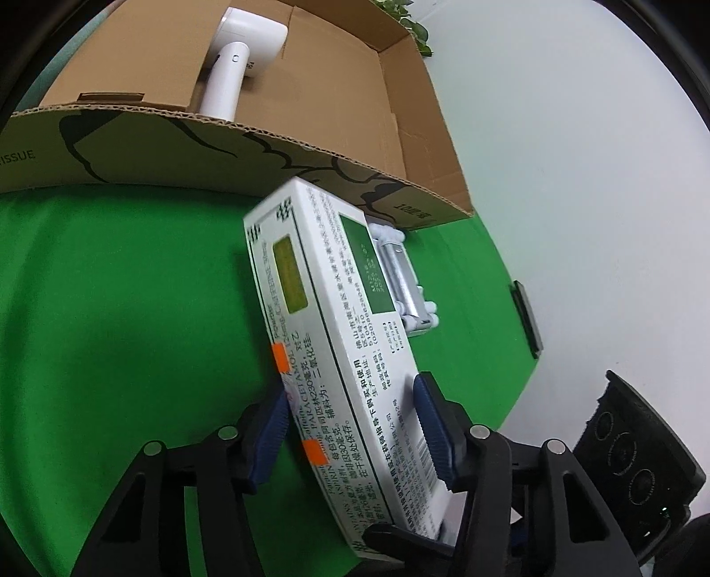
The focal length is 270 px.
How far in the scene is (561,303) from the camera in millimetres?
550

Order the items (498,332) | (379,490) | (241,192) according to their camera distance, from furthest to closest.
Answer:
(498,332) → (241,192) → (379,490)

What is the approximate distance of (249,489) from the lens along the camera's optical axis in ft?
0.191

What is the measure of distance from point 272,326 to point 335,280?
0.116 ft

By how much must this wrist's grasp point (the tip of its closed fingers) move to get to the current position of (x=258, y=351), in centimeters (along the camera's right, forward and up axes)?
(-5.2, 0.9, 0.8)

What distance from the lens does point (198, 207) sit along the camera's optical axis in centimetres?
13.7

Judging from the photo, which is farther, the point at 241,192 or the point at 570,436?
the point at 570,436

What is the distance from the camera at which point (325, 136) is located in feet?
0.749

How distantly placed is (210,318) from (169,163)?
86mm

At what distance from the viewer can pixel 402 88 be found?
0.309 m

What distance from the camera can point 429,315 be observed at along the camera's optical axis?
0.717 feet

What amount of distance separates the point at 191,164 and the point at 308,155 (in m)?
0.064

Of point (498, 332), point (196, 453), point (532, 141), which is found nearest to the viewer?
point (196, 453)

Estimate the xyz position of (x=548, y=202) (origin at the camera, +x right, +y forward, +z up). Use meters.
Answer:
(0.520, 0.558, 0.271)

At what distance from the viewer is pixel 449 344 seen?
28.6 cm

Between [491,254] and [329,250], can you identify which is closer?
[329,250]

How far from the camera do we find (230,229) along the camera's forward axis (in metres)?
0.149

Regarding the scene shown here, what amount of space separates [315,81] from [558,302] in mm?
704

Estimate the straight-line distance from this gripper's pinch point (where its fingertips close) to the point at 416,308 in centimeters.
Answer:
9.4

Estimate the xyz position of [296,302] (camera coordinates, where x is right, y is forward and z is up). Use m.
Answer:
(-0.024, 0.108, 0.000)

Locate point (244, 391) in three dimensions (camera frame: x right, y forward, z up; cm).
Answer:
(-5.7, 12.5, -4.5)

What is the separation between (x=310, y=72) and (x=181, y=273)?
27.4cm

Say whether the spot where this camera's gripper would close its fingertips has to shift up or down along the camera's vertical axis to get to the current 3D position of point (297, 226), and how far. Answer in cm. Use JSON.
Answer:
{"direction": "up", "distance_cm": 6.6}

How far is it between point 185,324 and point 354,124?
27.3 cm

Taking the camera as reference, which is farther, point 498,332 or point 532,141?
point 532,141

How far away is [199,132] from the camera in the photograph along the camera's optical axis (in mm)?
87

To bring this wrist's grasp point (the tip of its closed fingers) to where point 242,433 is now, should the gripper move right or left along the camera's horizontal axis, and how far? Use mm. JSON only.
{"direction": "left", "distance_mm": 35}
